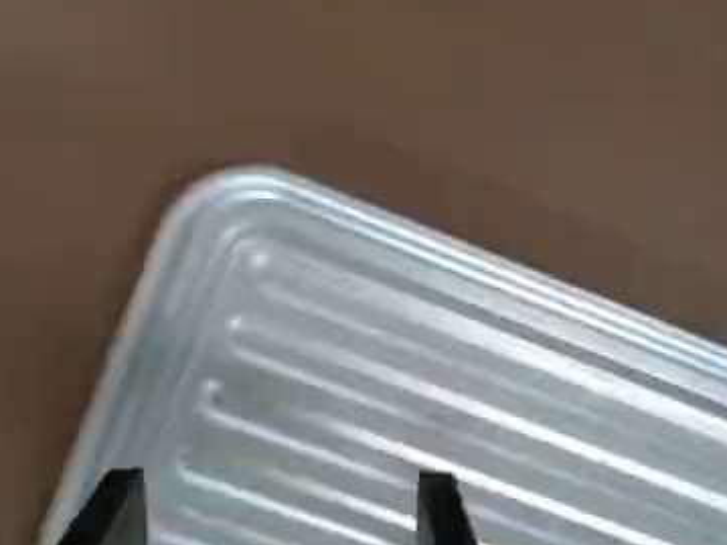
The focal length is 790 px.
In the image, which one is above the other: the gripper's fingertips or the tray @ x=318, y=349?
the tray @ x=318, y=349
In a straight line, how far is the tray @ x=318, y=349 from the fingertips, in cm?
7.6 centimeters
